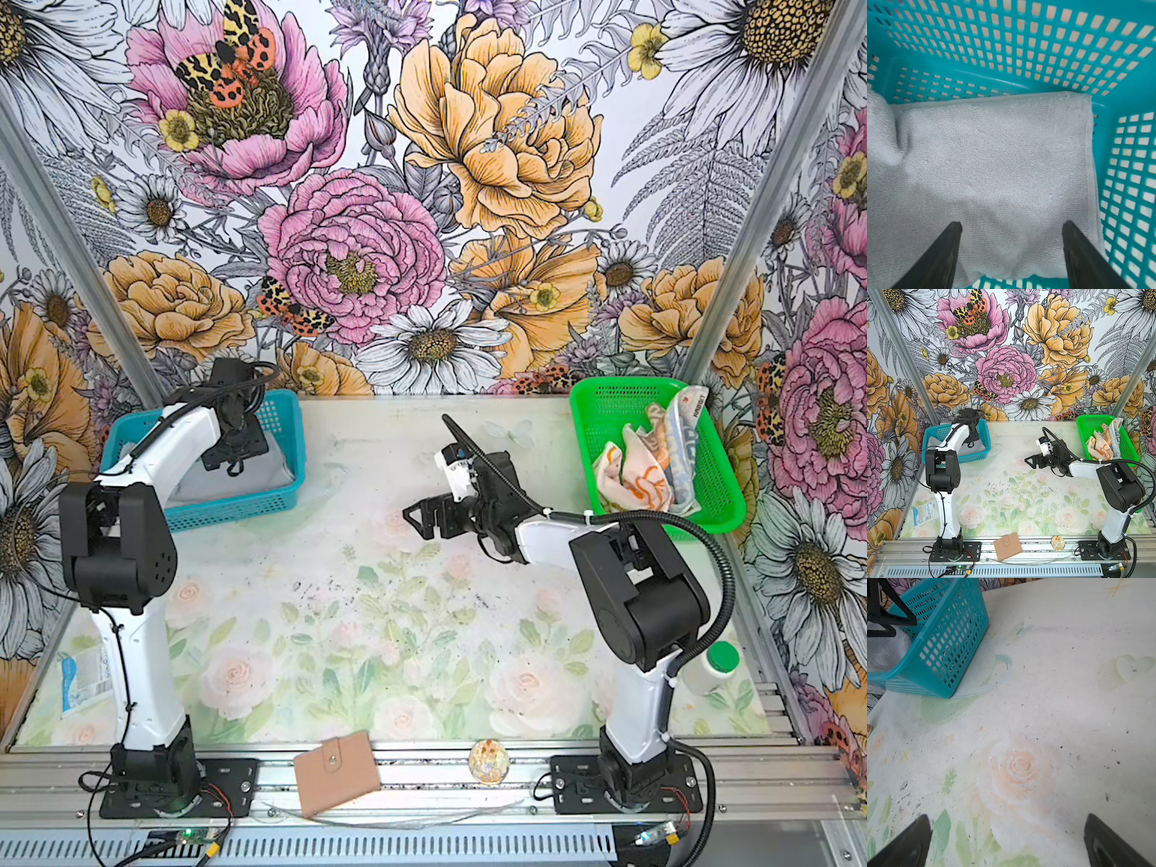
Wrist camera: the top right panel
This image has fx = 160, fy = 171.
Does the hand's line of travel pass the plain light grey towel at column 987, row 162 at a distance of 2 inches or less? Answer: yep
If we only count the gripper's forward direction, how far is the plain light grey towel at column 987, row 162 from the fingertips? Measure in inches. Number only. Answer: 3.3
